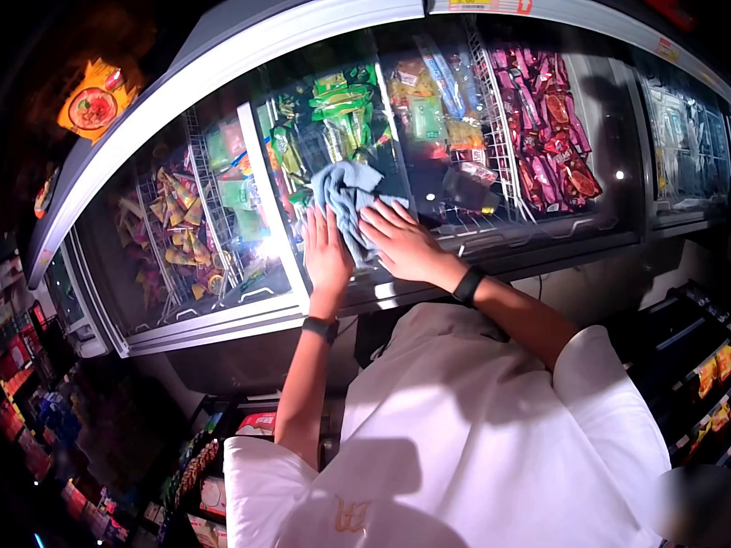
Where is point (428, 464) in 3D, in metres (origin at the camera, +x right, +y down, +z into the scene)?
(0.056, 0.175, 0.211)

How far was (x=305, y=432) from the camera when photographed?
37.0cm

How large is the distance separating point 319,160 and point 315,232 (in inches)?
9.67

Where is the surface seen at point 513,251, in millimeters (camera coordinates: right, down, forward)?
(324, -55, 561)

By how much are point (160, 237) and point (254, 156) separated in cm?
61.5

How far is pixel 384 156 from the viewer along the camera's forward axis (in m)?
0.642

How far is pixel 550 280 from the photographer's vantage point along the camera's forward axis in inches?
50.14

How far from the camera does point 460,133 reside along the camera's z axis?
26.36 inches

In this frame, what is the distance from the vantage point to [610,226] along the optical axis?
506 millimetres

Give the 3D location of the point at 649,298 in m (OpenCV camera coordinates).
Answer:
(2.105, 0.128, 1.271)

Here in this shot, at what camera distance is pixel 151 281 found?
0.899m

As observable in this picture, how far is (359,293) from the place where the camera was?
567 millimetres

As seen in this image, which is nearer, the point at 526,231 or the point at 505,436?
the point at 505,436

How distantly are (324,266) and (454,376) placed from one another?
0.295 m

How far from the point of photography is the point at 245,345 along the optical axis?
2073mm

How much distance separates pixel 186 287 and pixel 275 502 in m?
0.882

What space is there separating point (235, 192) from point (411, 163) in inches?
18.87

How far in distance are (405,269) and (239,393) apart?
2033mm

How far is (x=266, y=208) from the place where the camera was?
52.8cm
